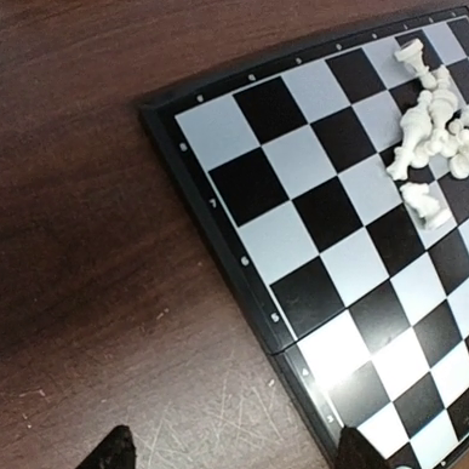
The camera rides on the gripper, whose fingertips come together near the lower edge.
How deep is the board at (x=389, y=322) relative to the fingertips, in the gripper's pointing direction? No need to be exact. Say it as you would aloud.
One hundred eleven millimetres

Would a move to the left bring the gripper in line with the board?
No

